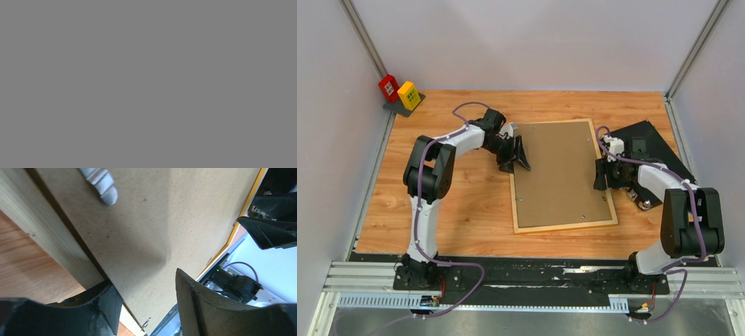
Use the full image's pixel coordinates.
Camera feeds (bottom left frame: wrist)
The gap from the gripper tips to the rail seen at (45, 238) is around 9.6 cm.
